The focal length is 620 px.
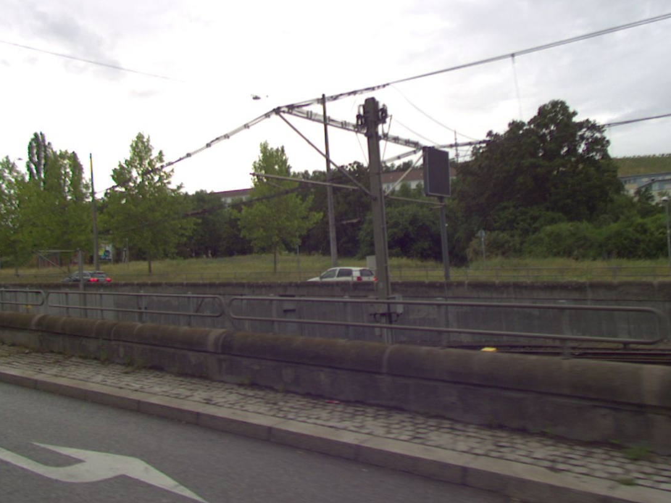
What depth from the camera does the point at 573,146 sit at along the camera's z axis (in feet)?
159

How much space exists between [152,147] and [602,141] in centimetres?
3816

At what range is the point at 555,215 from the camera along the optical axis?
1844 inches

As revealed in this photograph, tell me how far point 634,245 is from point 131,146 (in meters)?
41.0

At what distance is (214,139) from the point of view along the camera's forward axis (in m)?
15.4

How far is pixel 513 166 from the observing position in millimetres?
49679

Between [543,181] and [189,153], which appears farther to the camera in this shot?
[543,181]

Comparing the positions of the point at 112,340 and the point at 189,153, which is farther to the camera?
the point at 189,153

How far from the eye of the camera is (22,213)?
70.7 metres

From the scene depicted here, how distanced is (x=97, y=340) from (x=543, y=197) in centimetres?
4541

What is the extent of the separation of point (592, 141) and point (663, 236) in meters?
13.0

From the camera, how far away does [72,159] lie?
65008mm

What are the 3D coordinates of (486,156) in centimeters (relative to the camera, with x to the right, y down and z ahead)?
(1252, -766, 5183)

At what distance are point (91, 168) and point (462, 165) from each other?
33.2 meters

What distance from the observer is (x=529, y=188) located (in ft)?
156

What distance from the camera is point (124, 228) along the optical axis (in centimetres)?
5415

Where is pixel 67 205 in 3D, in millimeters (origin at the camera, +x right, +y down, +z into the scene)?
(-27982, -4622, 63625)

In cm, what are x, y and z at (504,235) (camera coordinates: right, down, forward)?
(1273, -118, 4686)

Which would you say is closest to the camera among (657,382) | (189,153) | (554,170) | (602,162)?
(657,382)

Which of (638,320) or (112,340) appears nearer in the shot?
(112,340)

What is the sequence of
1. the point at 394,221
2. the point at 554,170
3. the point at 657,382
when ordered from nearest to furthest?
the point at 657,382 < the point at 554,170 < the point at 394,221

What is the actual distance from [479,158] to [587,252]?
17.9 meters

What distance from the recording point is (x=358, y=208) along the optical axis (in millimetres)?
68701
